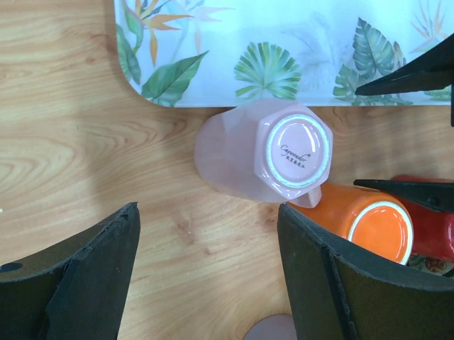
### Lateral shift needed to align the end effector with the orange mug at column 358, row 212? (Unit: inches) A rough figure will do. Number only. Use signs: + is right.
+5

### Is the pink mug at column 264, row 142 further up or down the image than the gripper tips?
up

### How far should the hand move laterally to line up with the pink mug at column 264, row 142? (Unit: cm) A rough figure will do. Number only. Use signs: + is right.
+3

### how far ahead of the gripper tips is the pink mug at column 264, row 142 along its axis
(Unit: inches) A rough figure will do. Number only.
2

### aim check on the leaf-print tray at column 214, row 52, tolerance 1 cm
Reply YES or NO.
NO

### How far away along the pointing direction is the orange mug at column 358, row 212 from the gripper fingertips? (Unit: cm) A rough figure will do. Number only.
5

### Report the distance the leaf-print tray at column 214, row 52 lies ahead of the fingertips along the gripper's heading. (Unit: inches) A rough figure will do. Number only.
7

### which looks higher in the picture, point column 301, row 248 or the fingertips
the fingertips

